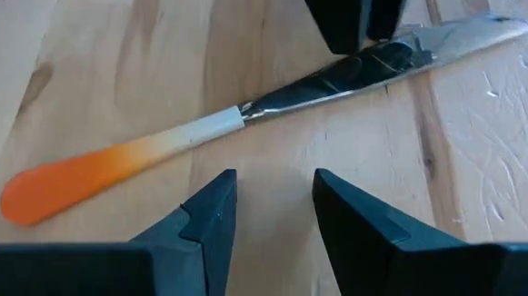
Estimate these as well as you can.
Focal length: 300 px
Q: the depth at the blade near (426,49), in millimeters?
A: 128 mm or so.
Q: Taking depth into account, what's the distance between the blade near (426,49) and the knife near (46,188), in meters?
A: Estimated: 0.169 m.
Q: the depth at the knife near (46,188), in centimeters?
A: 11.6 cm.
